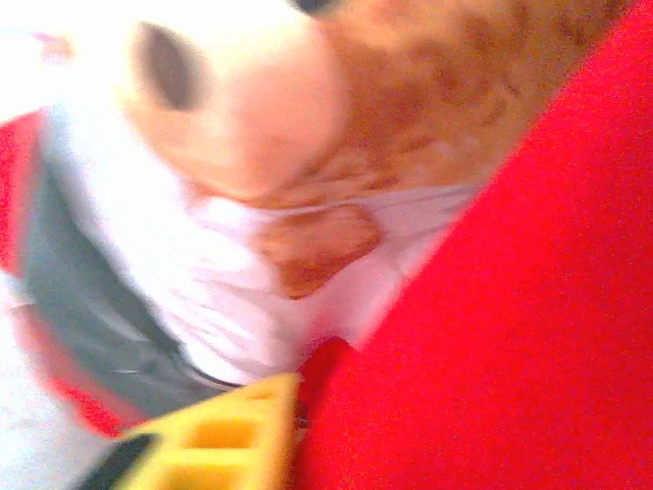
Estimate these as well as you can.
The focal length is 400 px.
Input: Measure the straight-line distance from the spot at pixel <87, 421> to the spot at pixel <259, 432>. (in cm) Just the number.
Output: 20.2
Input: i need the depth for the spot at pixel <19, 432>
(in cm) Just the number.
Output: 20.6
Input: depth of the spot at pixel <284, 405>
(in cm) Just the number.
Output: 7.5
